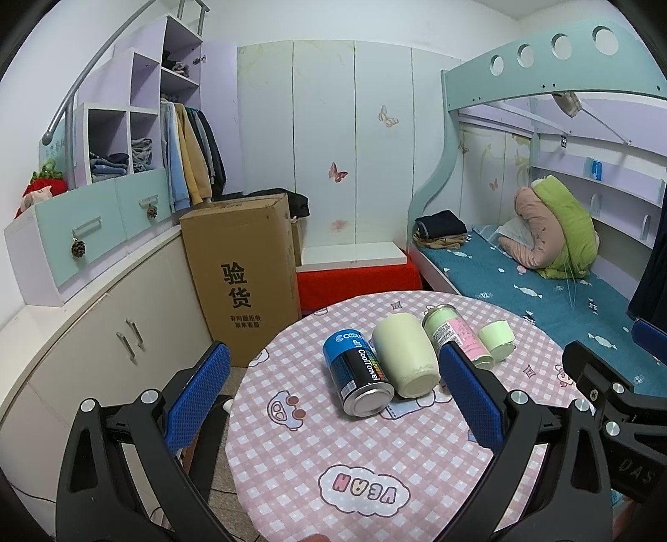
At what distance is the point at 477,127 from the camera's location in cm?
145.8

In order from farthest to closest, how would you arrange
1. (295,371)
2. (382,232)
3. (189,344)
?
(382,232), (189,344), (295,371)

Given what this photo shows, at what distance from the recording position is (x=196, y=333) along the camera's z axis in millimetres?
1067

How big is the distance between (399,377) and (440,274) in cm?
115.3

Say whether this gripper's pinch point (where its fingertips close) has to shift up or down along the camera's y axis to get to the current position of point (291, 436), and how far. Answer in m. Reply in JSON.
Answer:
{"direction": "down", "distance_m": 0.168}

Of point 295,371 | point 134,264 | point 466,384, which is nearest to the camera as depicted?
point 466,384

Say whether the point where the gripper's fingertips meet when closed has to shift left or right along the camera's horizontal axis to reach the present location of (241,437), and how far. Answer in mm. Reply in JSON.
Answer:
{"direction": "left", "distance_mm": 116}

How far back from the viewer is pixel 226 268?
103.5 centimetres

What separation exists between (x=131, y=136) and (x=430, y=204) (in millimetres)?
1888

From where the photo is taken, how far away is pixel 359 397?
268 mm

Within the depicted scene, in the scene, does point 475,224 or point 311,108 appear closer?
point 311,108

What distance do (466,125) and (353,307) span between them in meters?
1.717

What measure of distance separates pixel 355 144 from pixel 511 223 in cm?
116.2

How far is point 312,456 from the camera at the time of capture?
241 millimetres

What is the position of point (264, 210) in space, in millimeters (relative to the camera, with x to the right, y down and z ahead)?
(-262, -231, 937)

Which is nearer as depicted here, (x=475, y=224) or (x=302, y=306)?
(x=302, y=306)

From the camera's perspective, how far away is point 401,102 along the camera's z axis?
4.598ft

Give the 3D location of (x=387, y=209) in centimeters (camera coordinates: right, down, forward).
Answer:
(37.5, -42.5, 172.2)

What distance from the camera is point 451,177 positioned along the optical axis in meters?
1.626

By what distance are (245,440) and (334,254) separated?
1.415 m

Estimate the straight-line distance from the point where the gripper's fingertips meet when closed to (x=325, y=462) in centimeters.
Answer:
20.9

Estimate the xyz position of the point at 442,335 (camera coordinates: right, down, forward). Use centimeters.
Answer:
(15.8, 9.3, 34.4)

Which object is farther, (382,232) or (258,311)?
(382,232)

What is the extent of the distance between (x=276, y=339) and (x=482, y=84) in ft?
5.031

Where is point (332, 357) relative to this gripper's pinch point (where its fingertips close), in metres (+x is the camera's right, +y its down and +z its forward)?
(-0.001, 0.080, 0.200)

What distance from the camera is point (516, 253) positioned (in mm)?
1319

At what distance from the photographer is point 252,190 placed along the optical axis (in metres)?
1.588
